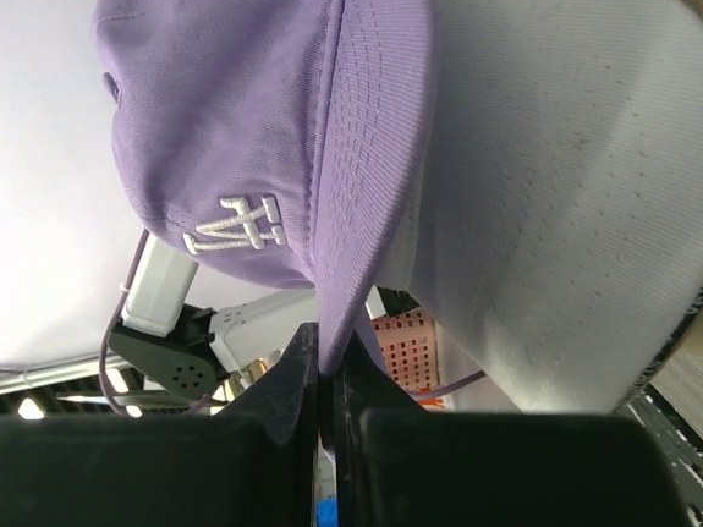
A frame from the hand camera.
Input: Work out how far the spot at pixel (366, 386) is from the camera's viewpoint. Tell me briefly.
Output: 90 mm or so.
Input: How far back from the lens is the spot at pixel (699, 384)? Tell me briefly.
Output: About 276 mm.
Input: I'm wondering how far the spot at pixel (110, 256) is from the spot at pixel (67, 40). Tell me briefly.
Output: 344 mm
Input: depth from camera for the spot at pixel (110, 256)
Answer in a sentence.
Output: It's roughly 824 mm from the lens.
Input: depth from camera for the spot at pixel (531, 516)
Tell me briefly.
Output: Depth: 30 mm.
